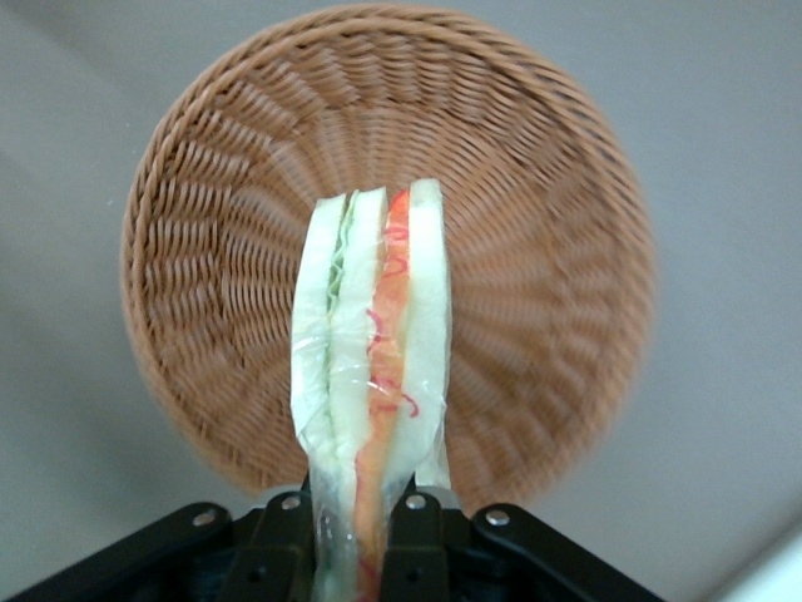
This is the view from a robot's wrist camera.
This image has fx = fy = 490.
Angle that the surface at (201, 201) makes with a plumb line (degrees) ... 31
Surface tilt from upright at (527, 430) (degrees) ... 35
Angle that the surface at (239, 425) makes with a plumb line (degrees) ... 35
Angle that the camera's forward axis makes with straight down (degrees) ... 11
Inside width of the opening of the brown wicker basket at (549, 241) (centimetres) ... 26.6
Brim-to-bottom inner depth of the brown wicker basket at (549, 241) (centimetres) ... 4.5
